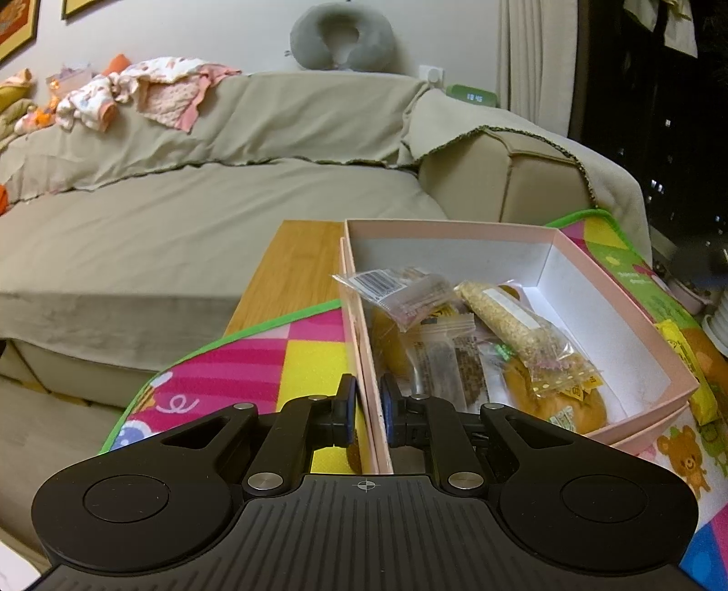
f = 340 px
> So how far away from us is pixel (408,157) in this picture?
34.5 in.
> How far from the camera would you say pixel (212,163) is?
34.8 in.
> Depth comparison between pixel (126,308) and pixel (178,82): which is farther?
Pixel (178,82).
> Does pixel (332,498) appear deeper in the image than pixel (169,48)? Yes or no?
No.
